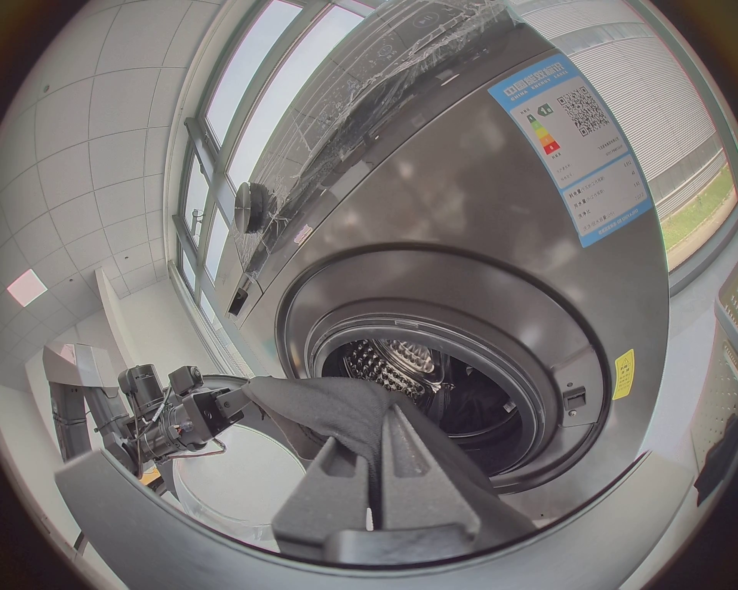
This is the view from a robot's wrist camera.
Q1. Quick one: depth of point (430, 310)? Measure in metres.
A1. The camera is 0.161 m from point (430, 310).

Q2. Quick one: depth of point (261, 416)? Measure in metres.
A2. The camera is 0.298 m from point (261, 416).

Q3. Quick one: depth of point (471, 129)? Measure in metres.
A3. The camera is 0.088 m from point (471, 129).

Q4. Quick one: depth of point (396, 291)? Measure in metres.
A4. The camera is 0.169 m from point (396, 291).

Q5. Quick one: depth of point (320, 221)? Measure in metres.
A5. The camera is 0.164 m from point (320, 221).

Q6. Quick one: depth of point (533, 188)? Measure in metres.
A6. The camera is 0.086 m from point (533, 188).

